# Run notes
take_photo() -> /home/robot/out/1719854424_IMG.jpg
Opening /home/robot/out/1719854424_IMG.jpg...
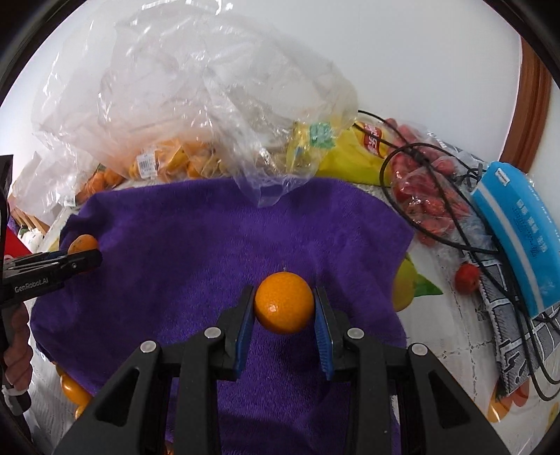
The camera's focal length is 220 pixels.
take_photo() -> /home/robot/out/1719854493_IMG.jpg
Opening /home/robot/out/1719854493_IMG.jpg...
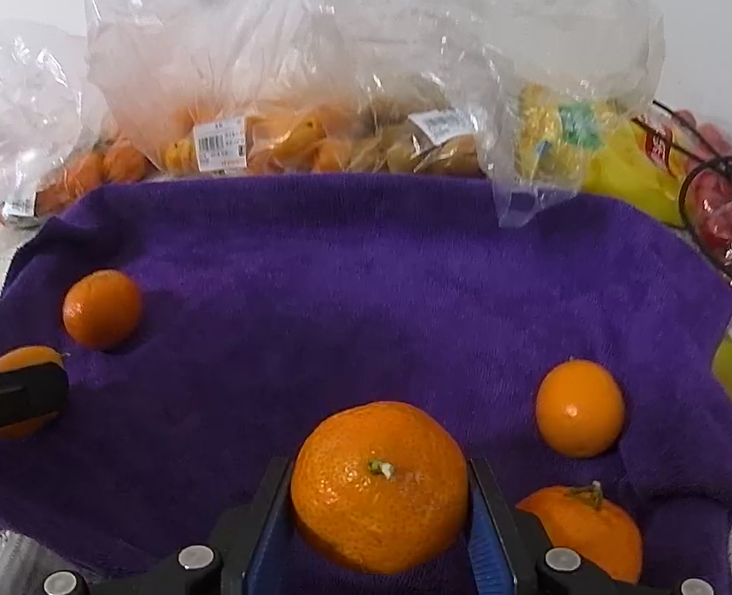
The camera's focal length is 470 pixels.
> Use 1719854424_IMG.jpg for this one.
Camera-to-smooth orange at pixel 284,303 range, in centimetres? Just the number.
10.1
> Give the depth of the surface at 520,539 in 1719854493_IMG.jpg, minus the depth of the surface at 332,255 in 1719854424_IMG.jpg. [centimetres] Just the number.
-7.3
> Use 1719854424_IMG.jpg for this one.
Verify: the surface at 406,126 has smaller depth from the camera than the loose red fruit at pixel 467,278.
No.
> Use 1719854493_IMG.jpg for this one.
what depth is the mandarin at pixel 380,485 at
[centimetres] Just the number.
9.1
